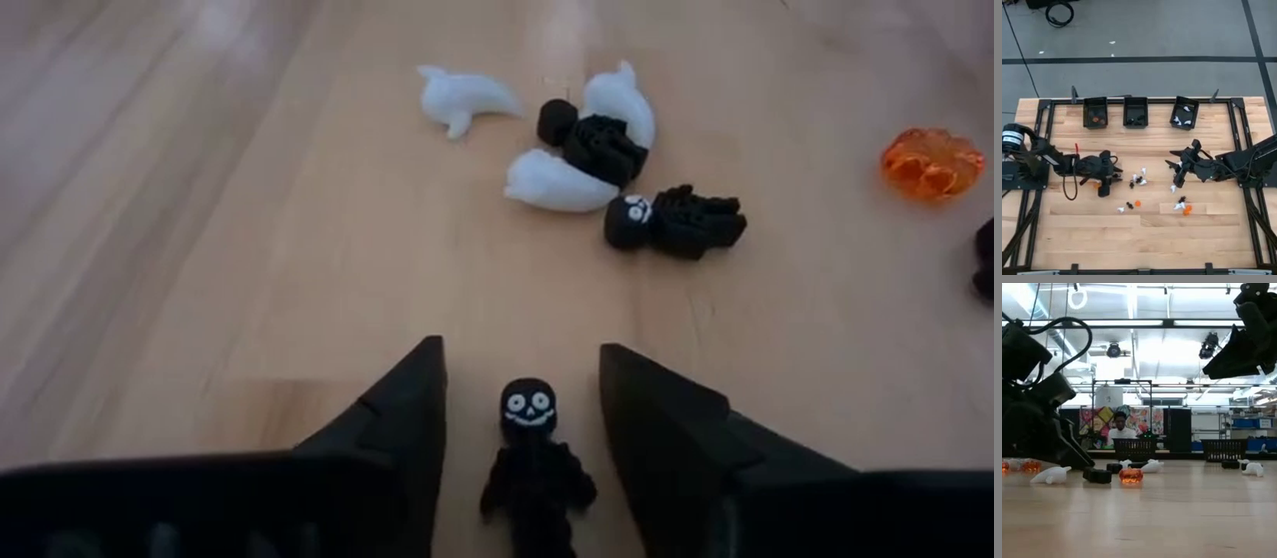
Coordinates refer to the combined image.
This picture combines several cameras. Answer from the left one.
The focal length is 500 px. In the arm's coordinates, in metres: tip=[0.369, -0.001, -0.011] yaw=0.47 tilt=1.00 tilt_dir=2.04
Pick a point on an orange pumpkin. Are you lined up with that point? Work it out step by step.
Orange pumpkin: at (933, 162)
Spot straight below the gripper: (547, 371)
Offset right in the picture ≈ 0.100 m
Offset up in the picture ≈ 0.050 m
Picture right, in the arm's axes = (cos(yaw), sin(yaw)) = (cos(0.47), sin(0.47)) = (0.892, 0.453)
Picture up, in the arm's axes = (-sin(yaw), cos(yaw)) = (-0.453, 0.892)
Move = offset right × picture right + offset up × picture up = 0.100 × (0.892, 0.453) + 0.050 × (-0.453, 0.892) = (0.067, 0.090) m
Goal = tip + move = (0.369, -0.001) + (0.067, 0.090) = (0.436, 0.089) m
Distance to move = √(0.067² + 0.090²) = 0.112 m
Lined up (within 0.02 m)? 0.112 ≥ 0.02, so no
